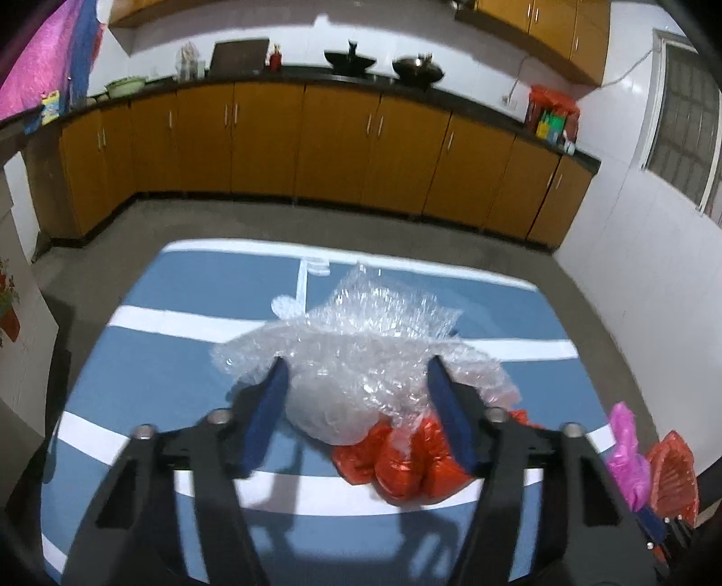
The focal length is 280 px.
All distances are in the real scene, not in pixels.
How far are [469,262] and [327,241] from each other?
76.0 centimetres

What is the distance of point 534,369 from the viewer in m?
0.25

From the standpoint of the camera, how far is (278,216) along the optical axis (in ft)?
4.67

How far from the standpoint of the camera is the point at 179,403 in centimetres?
16.6

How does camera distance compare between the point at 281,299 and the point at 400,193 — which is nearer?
the point at 281,299

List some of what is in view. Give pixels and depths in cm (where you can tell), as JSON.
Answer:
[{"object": "red bag", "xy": [406, 460], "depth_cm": 13.1}, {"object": "bubble wrap", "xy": [361, 347]}]

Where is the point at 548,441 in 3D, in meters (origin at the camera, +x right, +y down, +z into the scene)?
(0.058, 0.045, 0.062)

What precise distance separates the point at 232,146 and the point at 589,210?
2.30 m

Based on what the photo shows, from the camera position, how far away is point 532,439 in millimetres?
64

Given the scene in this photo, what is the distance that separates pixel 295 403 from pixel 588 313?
1866 mm

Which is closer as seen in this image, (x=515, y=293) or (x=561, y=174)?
(x=515, y=293)

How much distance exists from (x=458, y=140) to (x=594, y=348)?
1.34 metres

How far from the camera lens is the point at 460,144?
4.170 feet

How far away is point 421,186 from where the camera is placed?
1.45 metres

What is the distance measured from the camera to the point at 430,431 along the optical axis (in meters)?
0.14

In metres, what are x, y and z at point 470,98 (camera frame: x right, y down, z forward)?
(0.784, -1.412, 1.489)

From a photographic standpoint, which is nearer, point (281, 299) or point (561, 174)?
point (281, 299)

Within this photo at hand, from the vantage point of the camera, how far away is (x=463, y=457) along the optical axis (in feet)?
0.23
